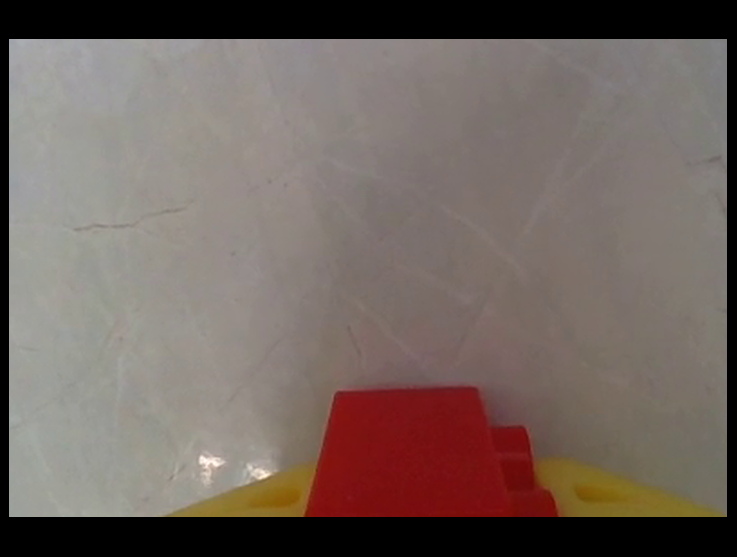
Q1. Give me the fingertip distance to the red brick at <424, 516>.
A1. About 1 in.

